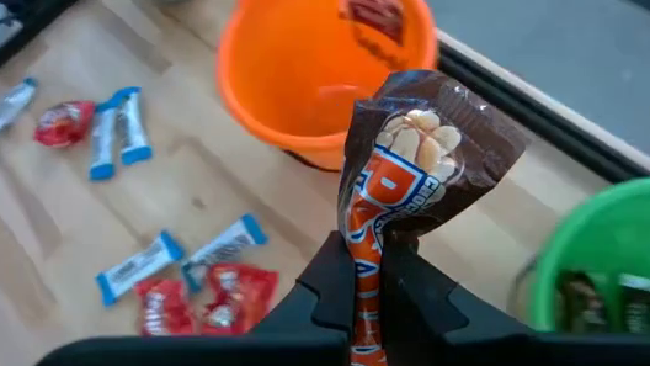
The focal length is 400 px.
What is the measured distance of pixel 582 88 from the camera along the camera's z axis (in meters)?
1.25

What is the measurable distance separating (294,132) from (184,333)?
0.709 ft

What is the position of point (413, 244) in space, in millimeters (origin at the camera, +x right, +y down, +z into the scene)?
(23, 16, 102)

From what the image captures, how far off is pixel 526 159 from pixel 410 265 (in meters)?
0.34

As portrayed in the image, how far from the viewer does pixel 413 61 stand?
12.96 inches

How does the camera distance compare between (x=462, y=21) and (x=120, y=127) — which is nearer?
(x=120, y=127)

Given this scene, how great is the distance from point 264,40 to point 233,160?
0.14m

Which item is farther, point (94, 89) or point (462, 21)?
point (462, 21)

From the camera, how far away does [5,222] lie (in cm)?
46.4

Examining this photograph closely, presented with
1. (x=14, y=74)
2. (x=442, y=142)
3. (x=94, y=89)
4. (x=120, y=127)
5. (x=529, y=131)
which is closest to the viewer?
(x=442, y=142)

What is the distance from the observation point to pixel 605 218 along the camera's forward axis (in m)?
0.25

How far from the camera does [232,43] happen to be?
1.049 ft

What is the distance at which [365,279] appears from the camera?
0.293 ft

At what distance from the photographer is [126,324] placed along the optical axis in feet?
1.30

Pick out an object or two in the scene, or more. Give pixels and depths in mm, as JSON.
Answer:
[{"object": "orange label", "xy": [393, 180], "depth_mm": 88}, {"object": "red packet", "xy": [240, 298], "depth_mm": 366}, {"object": "brown packet", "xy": [367, 245], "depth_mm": 91}, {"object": "green basket", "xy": [634, 258], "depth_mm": 300}]

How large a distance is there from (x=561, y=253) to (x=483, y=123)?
0.17 meters

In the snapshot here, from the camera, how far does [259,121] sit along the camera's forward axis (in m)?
0.31

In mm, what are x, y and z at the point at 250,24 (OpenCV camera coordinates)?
(-61, -131, 333)
